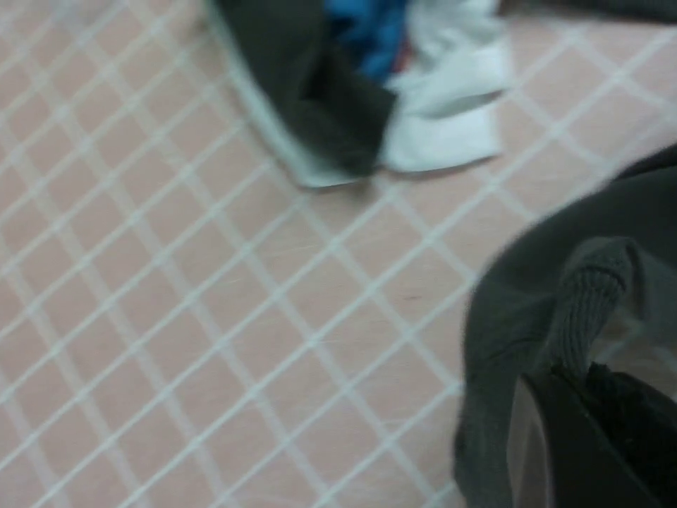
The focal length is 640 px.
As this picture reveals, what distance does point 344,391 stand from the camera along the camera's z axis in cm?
38.4

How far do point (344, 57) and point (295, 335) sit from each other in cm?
18.0

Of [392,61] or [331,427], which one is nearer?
[331,427]

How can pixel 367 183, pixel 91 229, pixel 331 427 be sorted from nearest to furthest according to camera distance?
pixel 331 427
pixel 367 183
pixel 91 229

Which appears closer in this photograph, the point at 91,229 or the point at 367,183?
the point at 367,183

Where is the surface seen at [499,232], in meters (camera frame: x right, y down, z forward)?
(0.097, -0.013, 0.383)

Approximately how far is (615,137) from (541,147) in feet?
0.13

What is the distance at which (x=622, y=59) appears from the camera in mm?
389

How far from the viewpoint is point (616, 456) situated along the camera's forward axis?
0.301ft

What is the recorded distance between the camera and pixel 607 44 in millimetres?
393

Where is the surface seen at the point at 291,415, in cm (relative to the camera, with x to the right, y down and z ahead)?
(-2.9, 9.9, 38.9)

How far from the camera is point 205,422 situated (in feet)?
1.32

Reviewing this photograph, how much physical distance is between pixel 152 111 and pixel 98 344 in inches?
6.90

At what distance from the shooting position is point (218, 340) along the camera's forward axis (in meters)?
0.41

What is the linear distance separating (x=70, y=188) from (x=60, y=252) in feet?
0.16

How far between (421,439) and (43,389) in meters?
0.26

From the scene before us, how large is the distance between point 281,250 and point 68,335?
166mm

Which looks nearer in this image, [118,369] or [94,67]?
[118,369]

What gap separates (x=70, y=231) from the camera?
0.47m

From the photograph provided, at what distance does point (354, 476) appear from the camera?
0.37 m

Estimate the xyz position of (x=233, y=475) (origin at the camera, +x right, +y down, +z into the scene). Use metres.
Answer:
(-0.064, 0.136, 0.389)

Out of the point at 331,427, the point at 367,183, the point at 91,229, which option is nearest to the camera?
the point at 331,427

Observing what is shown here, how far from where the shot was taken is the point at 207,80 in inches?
18.49
